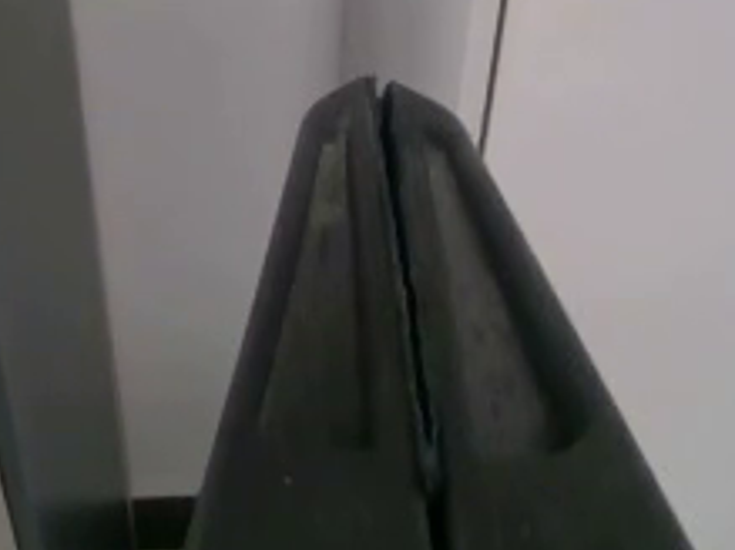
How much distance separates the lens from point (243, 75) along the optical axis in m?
0.601

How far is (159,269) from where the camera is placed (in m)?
0.684

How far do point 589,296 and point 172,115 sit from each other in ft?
0.957

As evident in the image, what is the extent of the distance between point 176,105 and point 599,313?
28.9cm

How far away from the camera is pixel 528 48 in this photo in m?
0.321

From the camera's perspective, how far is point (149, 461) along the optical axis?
31.14 inches

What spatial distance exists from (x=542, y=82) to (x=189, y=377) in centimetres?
46.2

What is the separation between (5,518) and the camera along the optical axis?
44.1cm

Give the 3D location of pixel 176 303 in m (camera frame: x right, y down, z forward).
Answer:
(-0.123, 0.017, 0.700)

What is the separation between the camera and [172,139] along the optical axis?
625 mm

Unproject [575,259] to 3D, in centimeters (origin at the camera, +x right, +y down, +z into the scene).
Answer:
(7.3, -0.6, 40.0)

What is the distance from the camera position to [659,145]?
1.182ft

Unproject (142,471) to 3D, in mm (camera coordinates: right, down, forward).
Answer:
(-162, 139, 795)

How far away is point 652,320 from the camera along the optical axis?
16.91 inches

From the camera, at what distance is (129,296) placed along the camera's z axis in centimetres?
69.3
